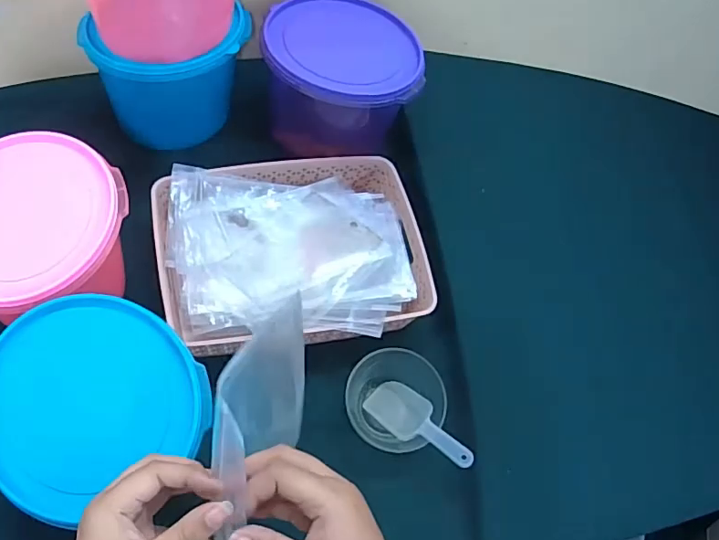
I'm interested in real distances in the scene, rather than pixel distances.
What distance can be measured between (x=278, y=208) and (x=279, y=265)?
0.09 m

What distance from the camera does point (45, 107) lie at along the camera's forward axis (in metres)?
0.89

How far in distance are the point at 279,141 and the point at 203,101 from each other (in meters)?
0.12

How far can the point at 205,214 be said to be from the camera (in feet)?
2.18

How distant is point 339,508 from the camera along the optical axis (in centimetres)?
30.3

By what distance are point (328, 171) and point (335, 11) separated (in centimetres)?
22.4

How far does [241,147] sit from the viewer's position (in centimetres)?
91.1

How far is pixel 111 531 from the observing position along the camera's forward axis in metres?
0.26

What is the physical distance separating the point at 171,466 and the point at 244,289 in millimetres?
356

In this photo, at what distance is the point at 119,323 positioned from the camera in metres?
0.46

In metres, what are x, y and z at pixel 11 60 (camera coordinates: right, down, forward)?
(-0.547, -0.387, 0.771)

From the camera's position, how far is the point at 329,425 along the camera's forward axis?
2.467 feet

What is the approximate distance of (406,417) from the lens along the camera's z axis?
2.236 ft

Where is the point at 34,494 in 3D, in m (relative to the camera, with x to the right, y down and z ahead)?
(-0.265, 0.184, 0.379)

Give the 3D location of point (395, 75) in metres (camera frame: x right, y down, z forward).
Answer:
(0.059, -0.250, 0.699)

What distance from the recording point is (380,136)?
2.580 feet
